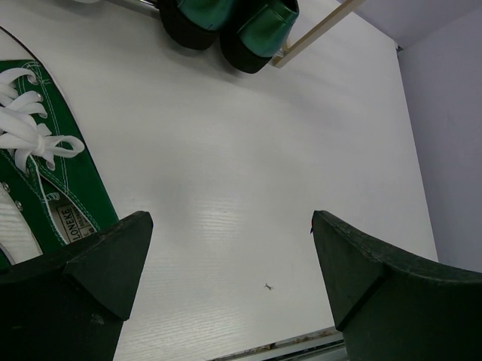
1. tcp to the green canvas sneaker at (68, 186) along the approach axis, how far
72 millimeters
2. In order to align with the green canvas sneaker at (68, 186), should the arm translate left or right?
left
